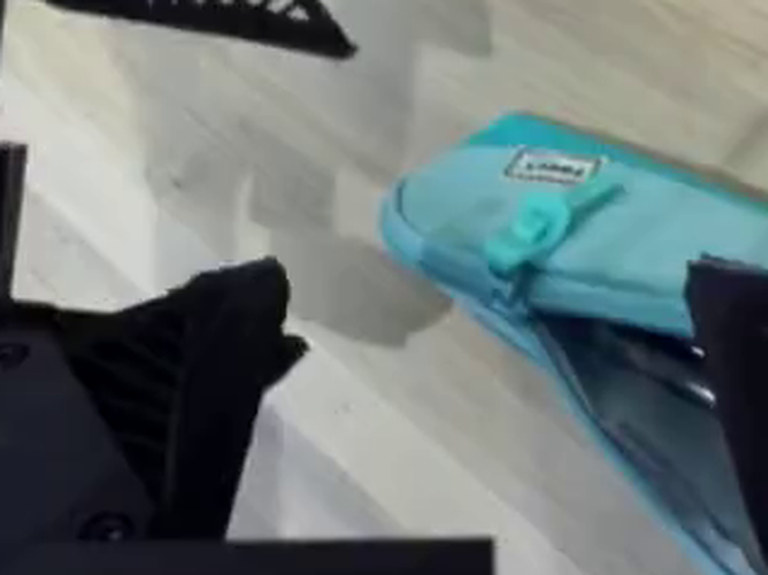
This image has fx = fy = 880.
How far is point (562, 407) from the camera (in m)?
0.36
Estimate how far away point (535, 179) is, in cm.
30.1
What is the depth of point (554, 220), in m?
0.26
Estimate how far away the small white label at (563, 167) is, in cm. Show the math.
Real size ~ 3.2 cm
Endpoints: (510, 161), (596, 172)
Apparent size = sqrt((596 - 510)**2 + (172 - 161)**2) = 87 px
Depth = focal length * real size / apparent size = 880 * 3.2 / 87 = 32.4 cm
